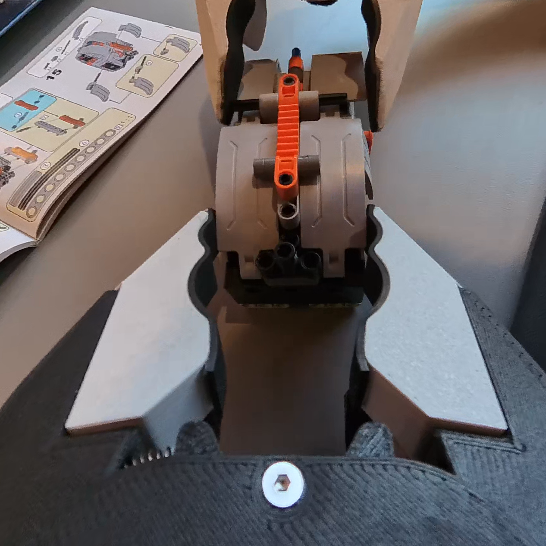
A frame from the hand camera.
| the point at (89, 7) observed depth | 0.284 m |
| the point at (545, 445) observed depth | 0.058 m |
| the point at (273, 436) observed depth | 0.150 m |
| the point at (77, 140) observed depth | 0.219 m |
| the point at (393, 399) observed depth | 0.067 m |
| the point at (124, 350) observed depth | 0.079 m |
